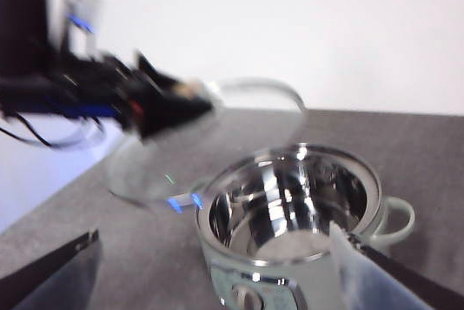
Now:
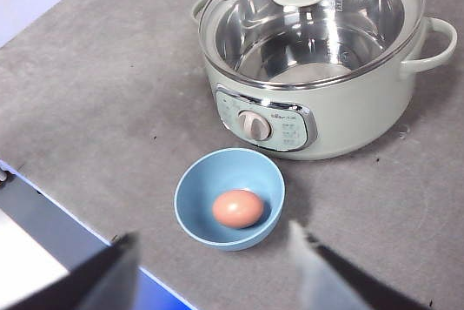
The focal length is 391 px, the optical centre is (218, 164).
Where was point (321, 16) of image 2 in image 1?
[299, 192]
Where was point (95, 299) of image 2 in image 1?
on the gripper
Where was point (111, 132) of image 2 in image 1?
[109, 308]
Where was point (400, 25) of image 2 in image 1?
[364, 203]
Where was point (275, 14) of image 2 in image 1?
[258, 192]
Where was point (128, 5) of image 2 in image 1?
[131, 185]
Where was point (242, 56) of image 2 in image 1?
[232, 230]
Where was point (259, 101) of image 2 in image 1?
[250, 276]
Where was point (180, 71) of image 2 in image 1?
[177, 244]
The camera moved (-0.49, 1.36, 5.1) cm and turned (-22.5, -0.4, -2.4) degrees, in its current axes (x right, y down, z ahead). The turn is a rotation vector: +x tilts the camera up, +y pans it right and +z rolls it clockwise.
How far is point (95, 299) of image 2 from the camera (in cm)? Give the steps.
Same point in image 1: it moves with the camera, so can't triangulate
Depth ≈ 9.1 cm
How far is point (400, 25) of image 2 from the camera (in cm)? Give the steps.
Same point in image 1: (364, 203)
Lens distortion: small
Corrected for the turn = (364, 203) rotated by (22.5, 0.4, 2.4) degrees = (374, 52)
Parallax in y = 52 - 25 = 27 px
Pixels from centre = 52 - 164 = -112 px
Depth = (focal length * move down - pixels from centre * move ahead) / parallax = (391 * 1.36 - (-112) * 5.1) / 27 = (531.76 - (-571.2)) / 27 = 1102.96 / 27 = 40.9 cm
